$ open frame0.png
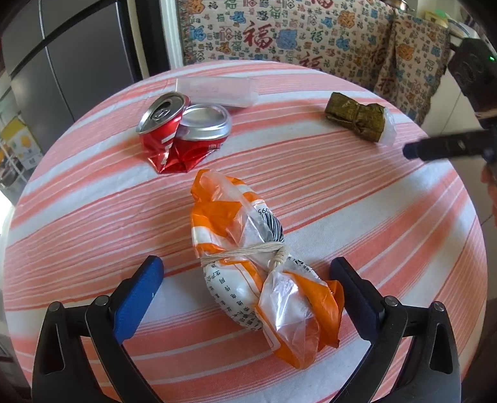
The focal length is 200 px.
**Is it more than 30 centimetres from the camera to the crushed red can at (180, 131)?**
no

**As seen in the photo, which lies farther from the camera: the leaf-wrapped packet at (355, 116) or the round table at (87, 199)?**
the leaf-wrapped packet

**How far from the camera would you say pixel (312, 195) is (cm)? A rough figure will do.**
14 centimetres

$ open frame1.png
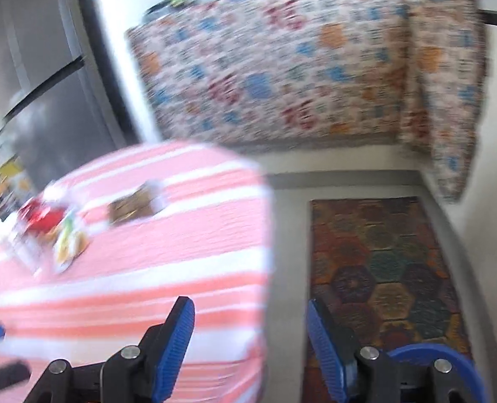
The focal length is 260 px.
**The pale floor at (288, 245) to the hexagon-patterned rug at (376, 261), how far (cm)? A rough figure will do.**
30 centimetres

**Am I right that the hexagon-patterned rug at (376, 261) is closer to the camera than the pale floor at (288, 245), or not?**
yes

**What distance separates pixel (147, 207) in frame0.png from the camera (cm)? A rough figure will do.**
13 centimetres

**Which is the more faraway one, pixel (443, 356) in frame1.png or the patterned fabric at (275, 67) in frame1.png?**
the patterned fabric at (275, 67) in frame1.png

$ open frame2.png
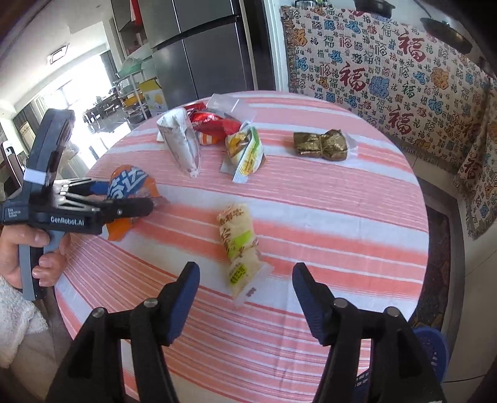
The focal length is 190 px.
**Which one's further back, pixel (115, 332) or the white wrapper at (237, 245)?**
the white wrapper at (237, 245)

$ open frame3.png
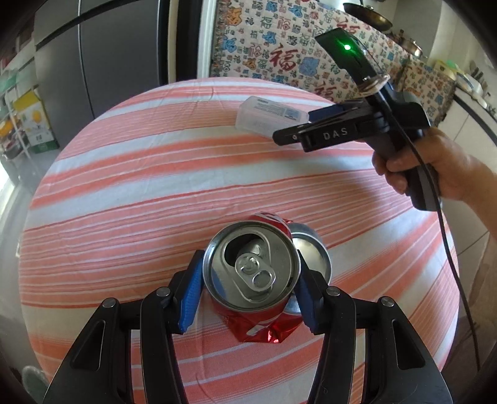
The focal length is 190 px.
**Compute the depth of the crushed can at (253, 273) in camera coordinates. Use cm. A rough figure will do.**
9 centimetres

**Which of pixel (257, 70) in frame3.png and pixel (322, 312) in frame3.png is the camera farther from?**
pixel (257, 70) in frame3.png

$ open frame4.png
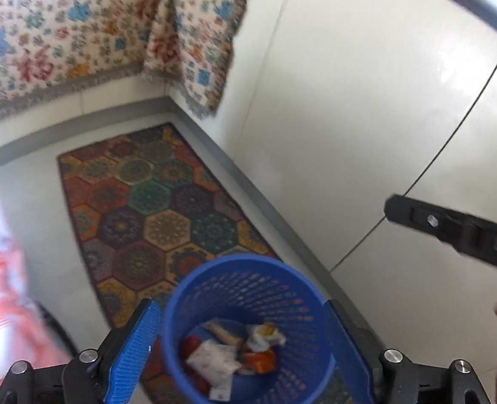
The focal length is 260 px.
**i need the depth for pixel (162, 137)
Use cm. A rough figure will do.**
94 centimetres

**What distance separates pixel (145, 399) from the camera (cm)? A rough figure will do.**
38 centimetres

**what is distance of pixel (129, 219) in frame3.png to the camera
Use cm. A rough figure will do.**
14 centimetres

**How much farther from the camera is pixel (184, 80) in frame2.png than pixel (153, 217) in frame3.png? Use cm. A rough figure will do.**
86 centimetres

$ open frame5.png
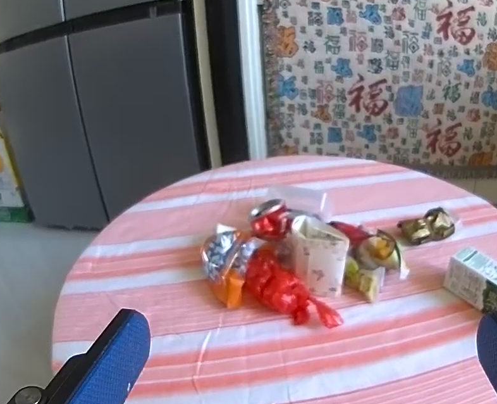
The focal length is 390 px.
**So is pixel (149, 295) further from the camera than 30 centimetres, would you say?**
yes

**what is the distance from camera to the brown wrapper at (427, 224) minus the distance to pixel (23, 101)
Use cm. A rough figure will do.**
-74 centimetres

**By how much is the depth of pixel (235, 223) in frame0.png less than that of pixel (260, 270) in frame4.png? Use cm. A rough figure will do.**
31 centimetres

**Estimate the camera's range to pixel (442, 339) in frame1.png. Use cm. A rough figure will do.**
46 centimetres

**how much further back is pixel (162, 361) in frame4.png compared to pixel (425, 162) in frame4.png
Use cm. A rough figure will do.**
10 centimetres

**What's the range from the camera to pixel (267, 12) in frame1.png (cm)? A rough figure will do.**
65 centimetres

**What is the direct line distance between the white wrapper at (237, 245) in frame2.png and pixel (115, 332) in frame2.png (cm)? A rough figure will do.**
11 centimetres

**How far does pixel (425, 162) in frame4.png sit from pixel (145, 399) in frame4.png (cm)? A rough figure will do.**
67 centimetres

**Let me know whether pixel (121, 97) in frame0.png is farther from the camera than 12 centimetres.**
yes

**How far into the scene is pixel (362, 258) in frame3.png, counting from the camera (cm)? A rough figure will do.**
15 centimetres

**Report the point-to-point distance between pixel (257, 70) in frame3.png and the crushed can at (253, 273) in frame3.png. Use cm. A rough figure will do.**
85 centimetres

